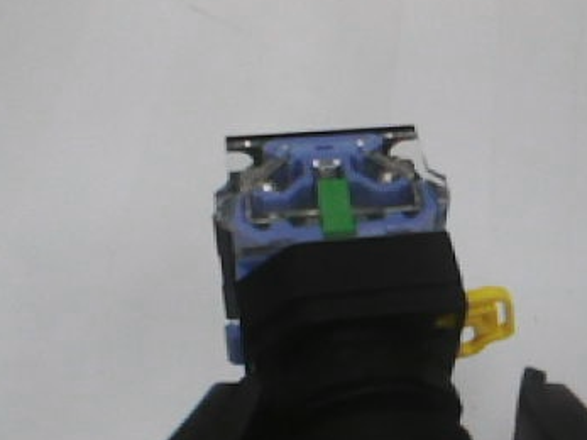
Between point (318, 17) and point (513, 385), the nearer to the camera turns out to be point (513, 385).
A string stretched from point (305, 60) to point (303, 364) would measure 6.3 inches.
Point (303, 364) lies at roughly 4.3 inches from the camera.
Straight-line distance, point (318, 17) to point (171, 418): 5.2 inches.
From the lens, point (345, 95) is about 9.6 inches away.
